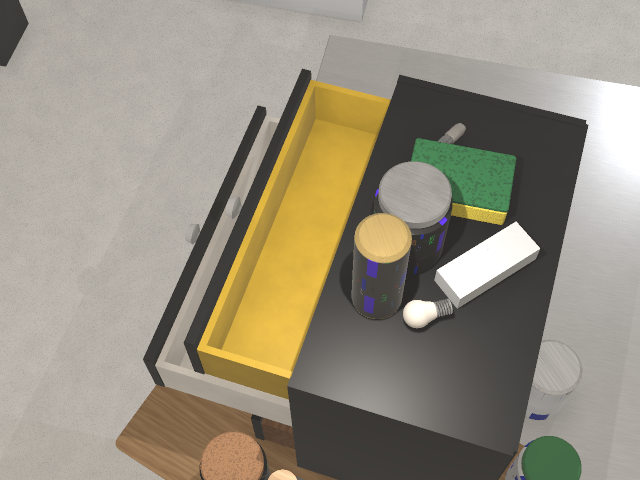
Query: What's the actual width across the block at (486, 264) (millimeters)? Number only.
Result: 44
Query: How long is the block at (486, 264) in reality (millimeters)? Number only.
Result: 111
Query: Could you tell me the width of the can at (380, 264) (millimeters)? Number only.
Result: 51
